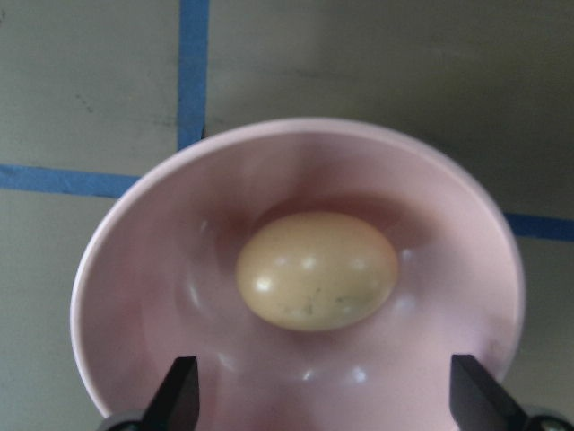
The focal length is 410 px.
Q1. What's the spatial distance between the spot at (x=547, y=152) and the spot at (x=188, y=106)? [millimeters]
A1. 141

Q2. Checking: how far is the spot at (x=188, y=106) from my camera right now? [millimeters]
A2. 153

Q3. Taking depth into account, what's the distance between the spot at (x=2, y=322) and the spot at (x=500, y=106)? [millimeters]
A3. 229

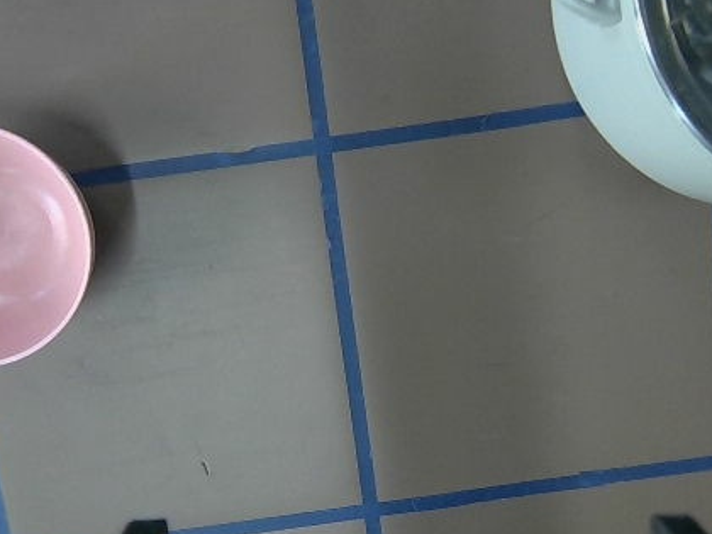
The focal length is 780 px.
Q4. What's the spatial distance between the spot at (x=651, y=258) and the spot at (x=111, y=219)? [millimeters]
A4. 336

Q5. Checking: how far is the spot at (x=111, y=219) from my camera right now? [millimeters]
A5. 478

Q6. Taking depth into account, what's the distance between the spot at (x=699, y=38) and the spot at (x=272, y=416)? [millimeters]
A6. 338

